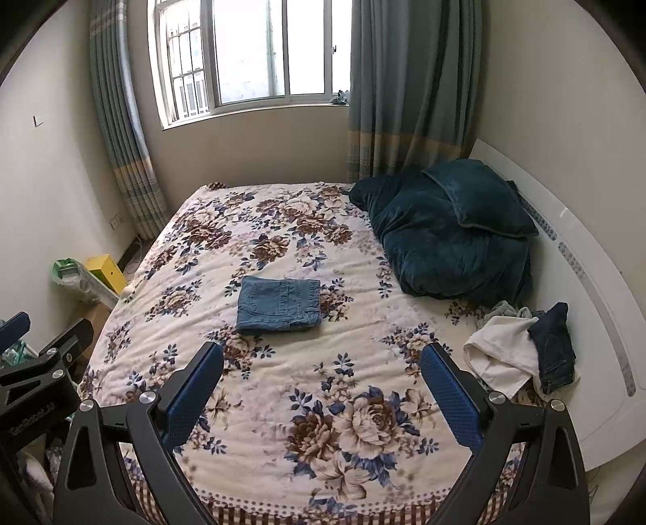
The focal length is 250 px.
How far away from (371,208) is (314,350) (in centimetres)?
72.2

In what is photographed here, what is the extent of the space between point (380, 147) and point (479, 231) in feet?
2.956

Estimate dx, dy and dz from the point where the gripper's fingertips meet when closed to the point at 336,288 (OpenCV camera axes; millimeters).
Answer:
(51, 14, 776)

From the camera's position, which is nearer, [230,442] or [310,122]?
[230,442]

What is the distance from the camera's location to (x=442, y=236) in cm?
82.6

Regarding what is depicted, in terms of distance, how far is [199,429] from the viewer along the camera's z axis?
540mm

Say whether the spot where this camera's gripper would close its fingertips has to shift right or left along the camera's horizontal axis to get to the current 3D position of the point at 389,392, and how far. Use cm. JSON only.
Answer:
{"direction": "right", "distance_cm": 19.1}

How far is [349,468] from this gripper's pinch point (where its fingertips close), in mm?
588

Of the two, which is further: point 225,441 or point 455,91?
point 455,91

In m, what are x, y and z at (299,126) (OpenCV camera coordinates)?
(-0.141, -0.915, 1.339)

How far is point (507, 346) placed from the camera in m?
0.629

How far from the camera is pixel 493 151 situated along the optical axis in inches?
41.84

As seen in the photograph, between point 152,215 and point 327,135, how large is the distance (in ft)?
5.102

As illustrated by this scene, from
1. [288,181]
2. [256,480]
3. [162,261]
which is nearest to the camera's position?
[256,480]

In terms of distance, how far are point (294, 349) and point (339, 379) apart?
0.537ft

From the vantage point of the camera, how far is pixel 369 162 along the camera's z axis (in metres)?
1.453

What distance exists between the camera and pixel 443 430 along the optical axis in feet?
1.767

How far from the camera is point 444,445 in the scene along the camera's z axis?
509 millimetres

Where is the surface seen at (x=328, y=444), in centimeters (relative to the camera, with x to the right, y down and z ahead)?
(1.8, 44.7, 54.5)

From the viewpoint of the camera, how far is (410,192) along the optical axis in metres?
0.993

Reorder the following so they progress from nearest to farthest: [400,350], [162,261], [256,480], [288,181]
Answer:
[256,480] → [400,350] → [162,261] → [288,181]

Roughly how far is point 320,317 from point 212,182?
56.02 inches

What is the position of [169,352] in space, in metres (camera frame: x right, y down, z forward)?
(-0.514, 0.262, 0.698)

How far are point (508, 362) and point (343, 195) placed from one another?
1141mm

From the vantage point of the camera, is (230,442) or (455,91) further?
(455,91)

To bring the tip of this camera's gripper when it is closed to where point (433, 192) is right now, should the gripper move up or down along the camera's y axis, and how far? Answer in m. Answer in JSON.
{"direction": "up", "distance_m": 0.389}

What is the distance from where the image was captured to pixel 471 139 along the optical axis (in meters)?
1.270
